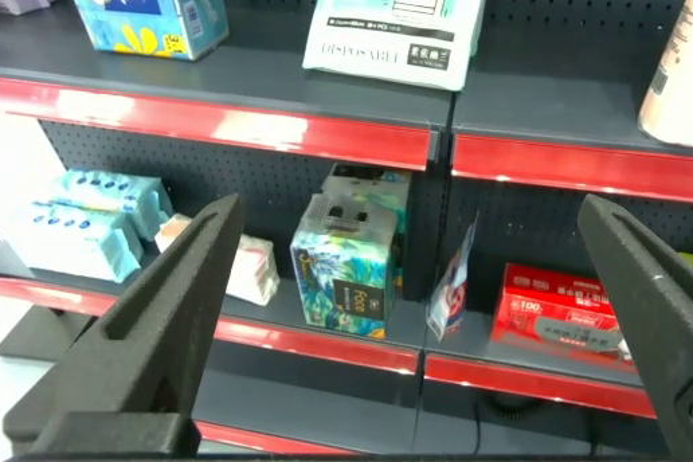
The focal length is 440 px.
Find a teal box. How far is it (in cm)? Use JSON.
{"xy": [149, 16], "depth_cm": 49.0}
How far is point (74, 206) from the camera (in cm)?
80.7
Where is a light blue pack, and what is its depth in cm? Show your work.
Position in the image: (75, 241)
Edge pixels: (70, 272), (81, 209)
Span in pixels = √((81 - 70)² + (272 - 209)²) = 64 px
Real span ≈ 11.4 cm
Distance = focal length · real span / span in pixels = 440 · 11.4 / 64 = 78.4 cm
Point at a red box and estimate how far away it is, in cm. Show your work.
Position in the image: (556, 312)
Edge pixels: (561, 346), (574, 277)
Span in pixels = √((574 - 561)² + (346 - 277)²) = 70 px
Real span ≈ 11.0 cm
Distance = focal length · real span / span in pixels = 440 · 11.0 / 70 = 69.1 cm
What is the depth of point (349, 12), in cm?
47.3
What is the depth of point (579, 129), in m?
0.419
